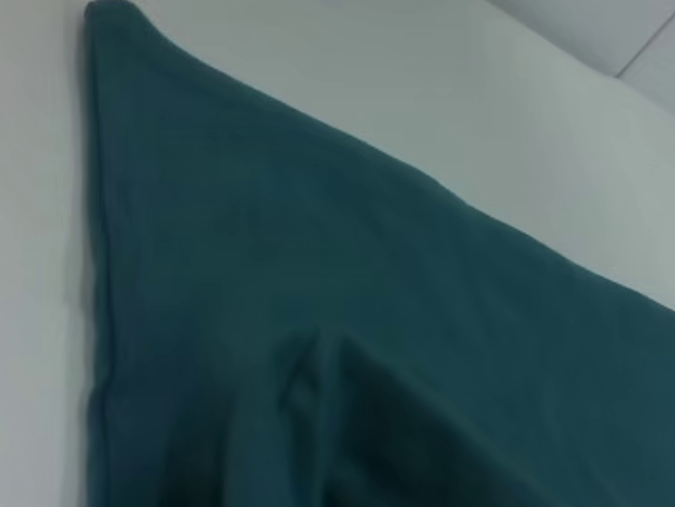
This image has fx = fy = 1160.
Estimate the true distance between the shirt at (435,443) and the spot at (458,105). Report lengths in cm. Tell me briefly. Between the shirt at (435,443) and the spot at (458,105), the distance is 36.8 centimeters.
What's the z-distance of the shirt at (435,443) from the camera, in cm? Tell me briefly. The distance between the lens and the shirt at (435,443) is 35.1 centimeters.
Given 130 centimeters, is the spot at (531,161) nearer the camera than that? Yes
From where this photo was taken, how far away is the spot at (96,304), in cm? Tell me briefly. From the viewpoint of this photo, the spot at (96,304) is 34.1 centimeters away.
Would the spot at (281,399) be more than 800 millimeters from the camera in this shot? No
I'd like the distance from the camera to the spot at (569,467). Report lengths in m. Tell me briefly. The z-distance from the camera to the spot at (569,467) is 0.448 meters.
